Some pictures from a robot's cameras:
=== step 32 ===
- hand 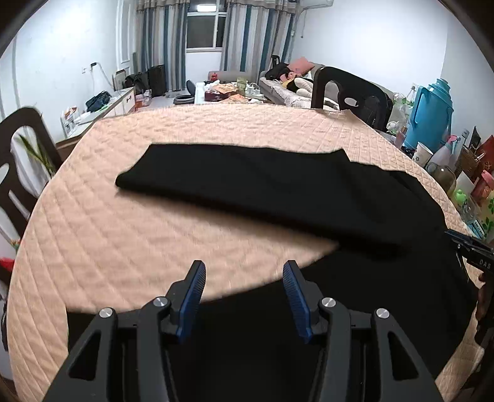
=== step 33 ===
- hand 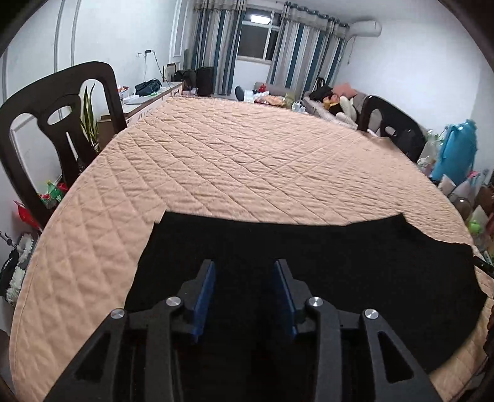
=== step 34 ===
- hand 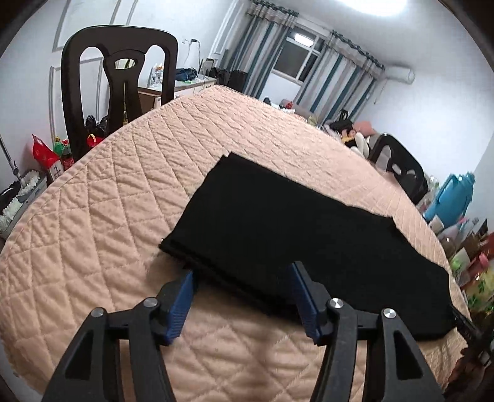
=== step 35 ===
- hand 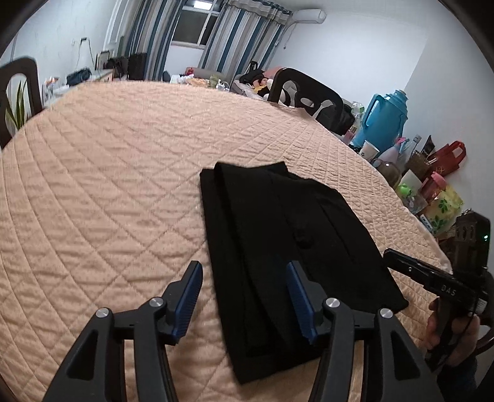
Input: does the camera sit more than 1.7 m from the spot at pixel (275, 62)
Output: Yes.
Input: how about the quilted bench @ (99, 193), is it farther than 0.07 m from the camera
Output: Yes.
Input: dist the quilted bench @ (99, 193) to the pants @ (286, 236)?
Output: About 0.179 m, straight-line.
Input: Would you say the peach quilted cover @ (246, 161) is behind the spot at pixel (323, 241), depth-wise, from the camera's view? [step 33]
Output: Yes.
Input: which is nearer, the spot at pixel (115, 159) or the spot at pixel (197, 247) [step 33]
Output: It looks like the spot at pixel (197, 247) is nearer.
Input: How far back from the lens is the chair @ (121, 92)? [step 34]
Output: Looks like 0.368 m.
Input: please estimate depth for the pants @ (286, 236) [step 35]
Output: The pants @ (286, 236) sits about 0.153 m away.
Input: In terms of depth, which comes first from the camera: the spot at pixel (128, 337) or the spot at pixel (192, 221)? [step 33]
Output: Pretty sure it's the spot at pixel (128, 337).
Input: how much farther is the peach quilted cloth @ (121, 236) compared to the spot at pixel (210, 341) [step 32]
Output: Looks like 0.055 m.
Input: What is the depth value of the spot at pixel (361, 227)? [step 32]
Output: It's roughly 0.204 m from the lens.
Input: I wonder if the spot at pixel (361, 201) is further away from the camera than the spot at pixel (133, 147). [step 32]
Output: No.
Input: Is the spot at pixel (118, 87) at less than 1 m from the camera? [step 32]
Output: No.
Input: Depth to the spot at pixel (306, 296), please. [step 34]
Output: Around 0.080 m.
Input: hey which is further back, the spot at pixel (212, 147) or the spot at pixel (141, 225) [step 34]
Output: I'd go with the spot at pixel (212, 147).
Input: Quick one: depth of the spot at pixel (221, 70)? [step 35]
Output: About 3.417 m.
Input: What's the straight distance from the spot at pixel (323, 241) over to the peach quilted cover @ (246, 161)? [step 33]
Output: About 0.154 m.
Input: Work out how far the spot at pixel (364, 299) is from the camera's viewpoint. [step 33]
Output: The spot at pixel (364, 299) sits about 0.136 m away.
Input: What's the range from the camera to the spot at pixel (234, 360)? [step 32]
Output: Roughly 0.107 m.
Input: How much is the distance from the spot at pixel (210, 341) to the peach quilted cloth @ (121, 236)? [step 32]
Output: Around 0.139 m, point to point.
